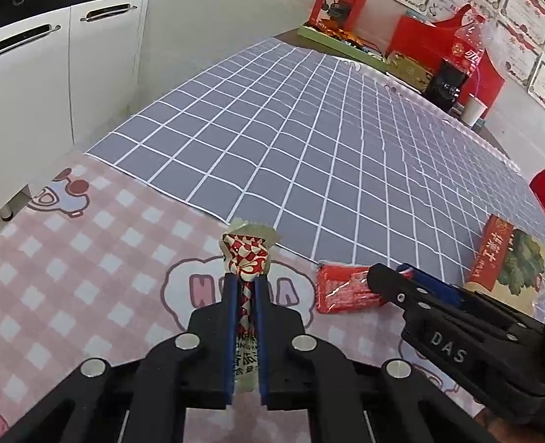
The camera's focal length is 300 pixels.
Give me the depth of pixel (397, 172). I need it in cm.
35.6 centimetres.
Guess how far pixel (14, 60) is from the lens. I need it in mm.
541 millimetres.
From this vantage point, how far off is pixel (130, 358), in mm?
132 millimetres.
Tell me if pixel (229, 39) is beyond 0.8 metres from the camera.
Yep.
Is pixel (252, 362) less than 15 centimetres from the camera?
Yep.
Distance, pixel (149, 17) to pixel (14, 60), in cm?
70.4 centimetres.
